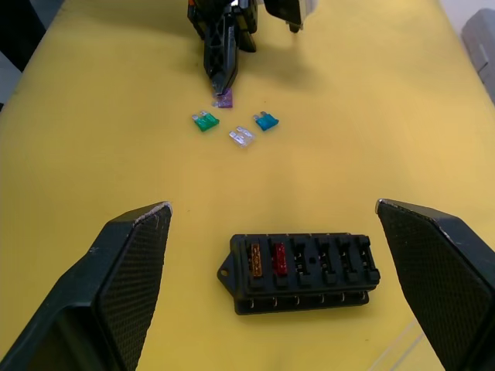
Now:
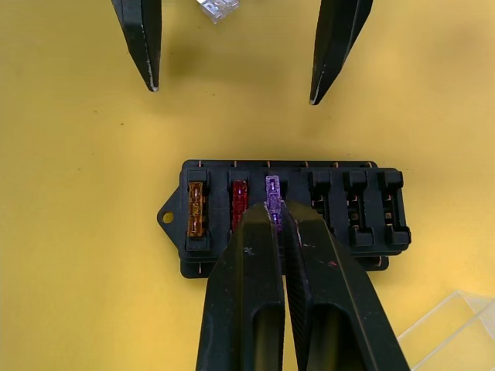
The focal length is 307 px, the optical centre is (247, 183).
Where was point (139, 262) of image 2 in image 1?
[206, 305]
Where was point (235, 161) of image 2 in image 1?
[266, 234]
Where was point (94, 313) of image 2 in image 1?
[177, 343]
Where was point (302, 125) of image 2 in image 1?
[302, 211]
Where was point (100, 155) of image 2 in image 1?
[176, 232]
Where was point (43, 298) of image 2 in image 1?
hidden
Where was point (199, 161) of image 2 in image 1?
[244, 235]
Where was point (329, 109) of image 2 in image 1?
[317, 200]
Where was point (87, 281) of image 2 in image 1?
[172, 319]
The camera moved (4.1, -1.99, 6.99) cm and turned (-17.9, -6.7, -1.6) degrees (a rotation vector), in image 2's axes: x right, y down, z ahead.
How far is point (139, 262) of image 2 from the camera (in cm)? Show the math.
Same point in image 1: (206, 305)
Lens distortion: small
Without the rotation = (206, 305) rotated by (17.9, 6.7, 1.6) degrees = (242, 202)
Disparity in x = 242 - 139 = 103 px
Pixels from centre = 242 - 247 = -5 px
Depth = (focal length * move right - pixels from centre * move ahead) / disparity = (307 * 4.1 - (-5) * 6.99) / 103 = (1258.7 - (-34.95)) / 103 = 1293.65 / 103 = 12.6 cm
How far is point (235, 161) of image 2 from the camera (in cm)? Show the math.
Same point in image 1: (266, 234)
Lens distortion: small
Without the rotation = (266, 234) rotated by (17.9, 6.7, 1.6) degrees = (303, 138)
Disparity in x = 303 - 235 = 68 px
Pixels from centre = 303 - 247 = 56 px
Depth = (focal length * move right - pixels from centre * move ahead) / disparity = (307 * 4.1 - 56 * 6.99) / 68 = (1258.7 - 391.44) / 68 = 867.26 / 68 = 12.8 cm
